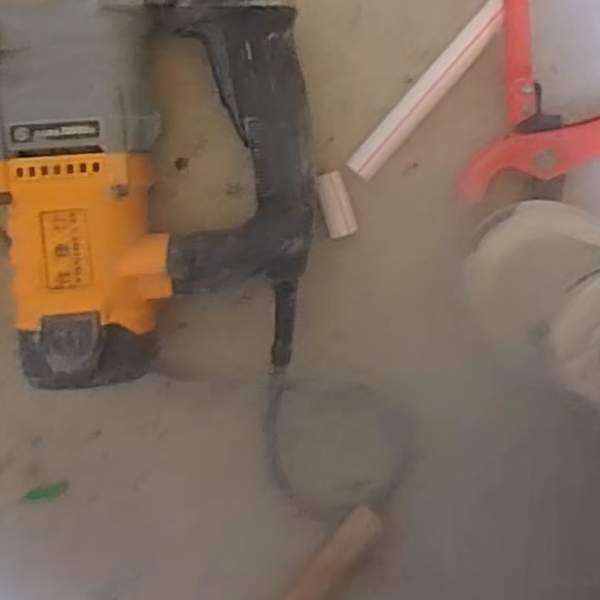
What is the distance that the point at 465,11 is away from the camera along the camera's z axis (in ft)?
1.524

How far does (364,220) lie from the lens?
48.9cm

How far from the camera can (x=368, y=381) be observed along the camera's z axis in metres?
0.518

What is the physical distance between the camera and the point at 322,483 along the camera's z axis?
526 millimetres

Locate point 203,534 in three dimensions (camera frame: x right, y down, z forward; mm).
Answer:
(-67, 164, 545)

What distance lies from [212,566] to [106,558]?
77 millimetres

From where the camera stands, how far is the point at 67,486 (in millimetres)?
537

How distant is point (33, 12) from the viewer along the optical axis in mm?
399

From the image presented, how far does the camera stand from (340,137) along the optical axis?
480mm

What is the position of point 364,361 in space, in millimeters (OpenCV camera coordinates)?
(48, 39, 514)

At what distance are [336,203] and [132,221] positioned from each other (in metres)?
0.133

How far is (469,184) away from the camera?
47.9 cm

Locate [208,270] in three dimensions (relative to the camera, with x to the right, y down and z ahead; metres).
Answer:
(-0.055, -0.021, 0.440)

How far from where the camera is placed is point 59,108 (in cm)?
40.0
